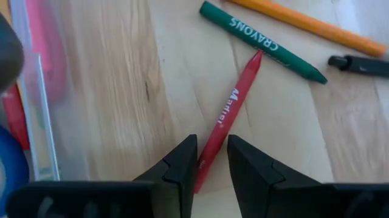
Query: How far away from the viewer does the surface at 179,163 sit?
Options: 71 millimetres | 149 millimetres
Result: 71 millimetres
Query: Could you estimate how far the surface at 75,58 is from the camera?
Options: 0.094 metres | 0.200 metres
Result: 0.094 metres
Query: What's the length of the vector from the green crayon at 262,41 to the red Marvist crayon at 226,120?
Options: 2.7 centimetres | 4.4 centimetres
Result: 4.4 centimetres
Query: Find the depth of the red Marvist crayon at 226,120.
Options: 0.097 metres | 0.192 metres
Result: 0.097 metres
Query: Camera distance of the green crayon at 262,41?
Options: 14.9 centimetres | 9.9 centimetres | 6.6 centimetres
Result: 9.9 centimetres
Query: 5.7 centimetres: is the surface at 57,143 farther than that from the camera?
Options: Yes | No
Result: Yes
